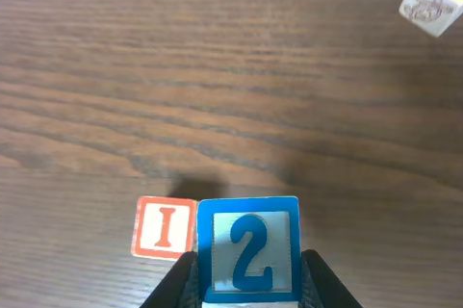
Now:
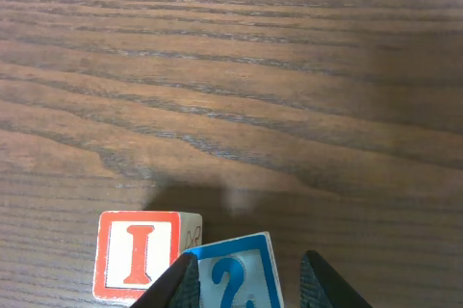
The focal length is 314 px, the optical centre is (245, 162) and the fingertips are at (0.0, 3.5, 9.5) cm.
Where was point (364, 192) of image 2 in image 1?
[324, 186]
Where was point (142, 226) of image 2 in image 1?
[168, 208]
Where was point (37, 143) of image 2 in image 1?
[81, 151]
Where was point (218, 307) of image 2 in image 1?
[231, 269]
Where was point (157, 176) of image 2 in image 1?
[172, 175]
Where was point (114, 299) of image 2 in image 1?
[146, 256]
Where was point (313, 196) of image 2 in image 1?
[288, 189]
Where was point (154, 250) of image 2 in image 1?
[175, 225]
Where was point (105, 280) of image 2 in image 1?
[141, 243]
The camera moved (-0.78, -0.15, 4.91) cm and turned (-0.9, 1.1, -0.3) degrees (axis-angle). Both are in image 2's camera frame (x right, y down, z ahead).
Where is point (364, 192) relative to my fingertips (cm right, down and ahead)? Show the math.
In image 1: (324, 186)
Lens distortion: small
With the camera's turn undone = (324, 186) rotated by (0.9, -1.1, 0.3) degrees = (317, 181)
Shift in x = 317 - 364 = -47 px
Pixels from centre = 317 - 245 = 72 px
Depth = (focal length * move right - pixels from centre * move ahead) / shift = (314 * (-0.78) - 72 * 4.91) / (-47) = (-244.92 - 353.52) / (-47) = -598.44 / (-47) = 12.7 cm
Right of the camera = (x - centre x) * depth / focal length = (364 - 245) * 12.7 / 314 = 4.8 cm
Down from the camera = (y - centre y) * depth / focal length = (192 - 162) * 12.7 / 314 = 1.2 cm
Offset = (right, down, depth) - fingertips = (4.8, 1.2, 12.7) - (0.0, 3.5, 9.5) = (4.8, -2.3, 3.2) cm
Between the fingers? no
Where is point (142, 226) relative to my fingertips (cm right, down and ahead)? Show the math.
In image 1: (168, 208)
Lens distortion: small
With the camera's turn undone = (168, 208) rotated by (0.9, -1.1, 0.3) degrees = (162, 203)
Shift in y = 203 - 226 = -23 px
Pixels from centre = 203 - 162 = 41 px
Depth = (focal length * move down - pixels from centre * move ahead) / shift = (314 * (-0.15) - 41 * 4.91) / (-23) = (-47.1 - 201.31) / (-23) = -248.41 / (-23) = 10.8 cm
Right of the camera = (x - centre x) * depth / focal length = (142 - 245) * 10.8 / 314 = -3.5 cm
Down from the camera = (y - centre y) * depth / focal length = (226 - 162) * 10.8 / 314 = 2.2 cm
Offset = (right, down, depth) - fingertips = (-3.5, 2.2, 10.8) - (0.0, 3.5, 9.5) = (-3.5, -1.3, 1.3) cm
Between the fingers? no
